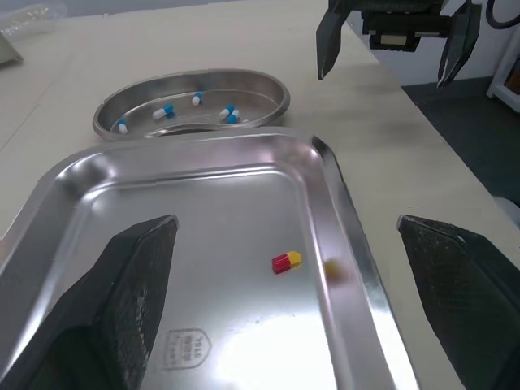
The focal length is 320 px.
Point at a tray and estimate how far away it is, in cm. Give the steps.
Pixel: (261, 97)
Edges: (96, 111), (289, 93)
Apparent size = sqrt((289 - 96)**2 + (111 - 93)**2) = 194 px
Real size ~ 17.9 cm
Depth = focal length * real size / apparent size = 320 * 17.9 / 194 = 29.5 cm
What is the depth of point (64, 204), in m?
0.23
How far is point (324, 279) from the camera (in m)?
0.18
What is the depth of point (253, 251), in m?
0.20
